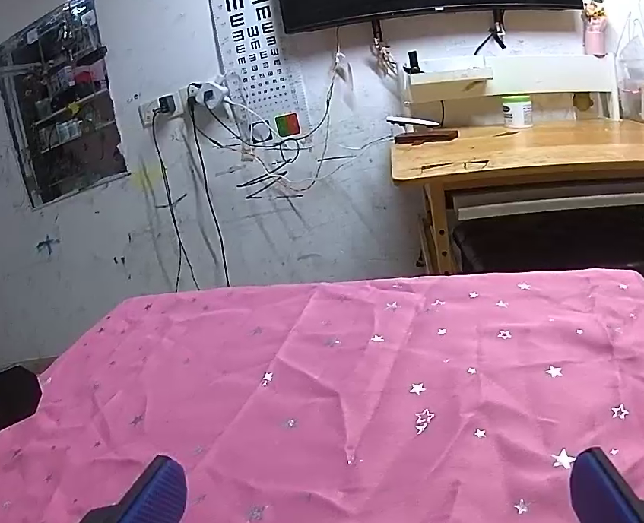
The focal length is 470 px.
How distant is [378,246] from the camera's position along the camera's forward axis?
168.0 cm

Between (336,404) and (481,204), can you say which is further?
(481,204)

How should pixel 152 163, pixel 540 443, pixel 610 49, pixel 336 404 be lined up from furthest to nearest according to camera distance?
1. pixel 152 163
2. pixel 610 49
3. pixel 336 404
4. pixel 540 443

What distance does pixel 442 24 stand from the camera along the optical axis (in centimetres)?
136.5

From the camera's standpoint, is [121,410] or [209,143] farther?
[209,143]

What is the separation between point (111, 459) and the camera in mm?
282

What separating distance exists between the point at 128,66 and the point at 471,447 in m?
1.76

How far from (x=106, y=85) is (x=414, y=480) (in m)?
1.81

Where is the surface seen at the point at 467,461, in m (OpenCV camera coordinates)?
(0.076, 0.105, 0.221)

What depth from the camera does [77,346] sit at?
477mm

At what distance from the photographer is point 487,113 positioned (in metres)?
1.43

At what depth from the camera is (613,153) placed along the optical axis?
2.827 ft

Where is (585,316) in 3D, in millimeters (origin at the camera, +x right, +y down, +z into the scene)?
(201, 38, 317)

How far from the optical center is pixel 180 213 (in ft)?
5.66

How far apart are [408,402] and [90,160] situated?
1.80 meters

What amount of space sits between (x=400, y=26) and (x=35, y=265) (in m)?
1.84

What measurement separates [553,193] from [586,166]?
0.09 meters

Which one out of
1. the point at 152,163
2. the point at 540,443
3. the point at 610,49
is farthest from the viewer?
the point at 152,163

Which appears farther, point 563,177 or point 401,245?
point 401,245

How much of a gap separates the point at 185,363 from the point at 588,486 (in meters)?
0.35

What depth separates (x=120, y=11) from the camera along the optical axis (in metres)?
1.46

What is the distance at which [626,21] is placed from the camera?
48.13 inches

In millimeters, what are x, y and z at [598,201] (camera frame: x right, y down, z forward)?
(575, -144, 860)
